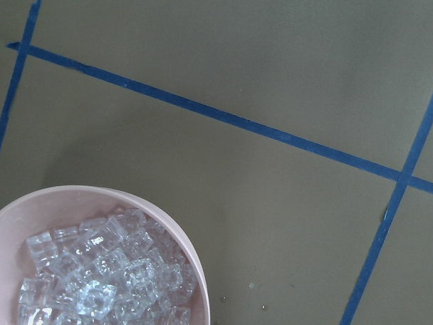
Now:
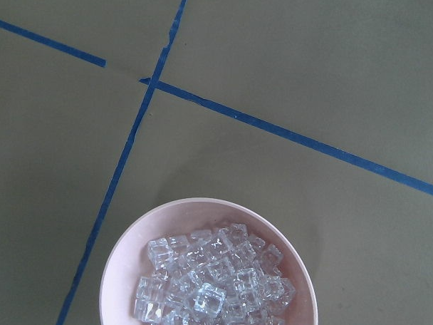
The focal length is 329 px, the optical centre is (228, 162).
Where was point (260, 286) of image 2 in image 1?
[156, 278]
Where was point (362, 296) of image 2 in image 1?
[273, 273]
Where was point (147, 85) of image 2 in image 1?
[17, 51]
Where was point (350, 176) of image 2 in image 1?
[256, 147]
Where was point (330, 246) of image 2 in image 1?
[238, 225]
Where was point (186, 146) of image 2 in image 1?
[71, 123]
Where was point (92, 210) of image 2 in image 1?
out of view
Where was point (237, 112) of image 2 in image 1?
[127, 80]
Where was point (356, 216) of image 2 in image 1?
[263, 190]
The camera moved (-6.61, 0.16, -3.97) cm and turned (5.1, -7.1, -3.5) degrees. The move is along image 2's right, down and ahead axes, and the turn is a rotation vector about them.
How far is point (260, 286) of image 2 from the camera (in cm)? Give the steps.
Same point in image 1: (156, 278)
Lens distortion: small
Without the rotation = (156, 278) rotated by (-5.1, 7.1, 3.5) degrees = (188, 306)
Shift in x = 188 − 260 = -72 px
Pixels from centre = 188 − 228 = -40 px
Depth = (focal length × move right − pixels from centre × move ahead) ÷ shift = (329 × (-6.61) − (-40) × (-3.97)) ÷ (-72) = (-2174.69 − 158.8) ÷ (-72) = -2333.49 ÷ (-72) = 32.4 cm
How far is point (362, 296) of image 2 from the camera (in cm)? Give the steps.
Same point in image 1: (273, 273)
Lens distortion: small
Without the rotation = (273, 273) rotated by (-5.1, 7.1, 3.5) degrees = (310, 314)
Shift in x = 310 − 362 = -52 px
Pixels from centre = 310 − 228 = 82 px
Depth = (focal length × move right − pixels from centre × move ahead) ÷ shift = (329 × (-6.61) − 82 × (-3.97)) ÷ (-52) = (-2174.69 − (-325.54)) ÷ (-52) = -1849.15 ÷ (-52) = 35.6 cm
